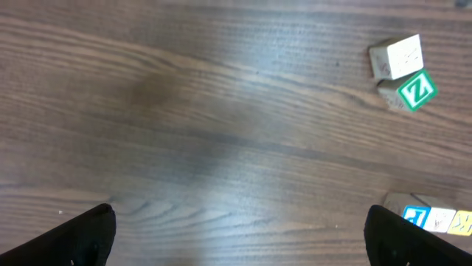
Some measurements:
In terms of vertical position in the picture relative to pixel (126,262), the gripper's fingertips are further up.
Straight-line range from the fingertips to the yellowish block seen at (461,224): 310 millimeters.
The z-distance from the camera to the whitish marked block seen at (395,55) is 209 millimeters.
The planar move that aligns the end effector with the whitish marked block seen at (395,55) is 140 millimeters right and 42 millimeters up.
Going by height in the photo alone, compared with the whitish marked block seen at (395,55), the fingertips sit lower.
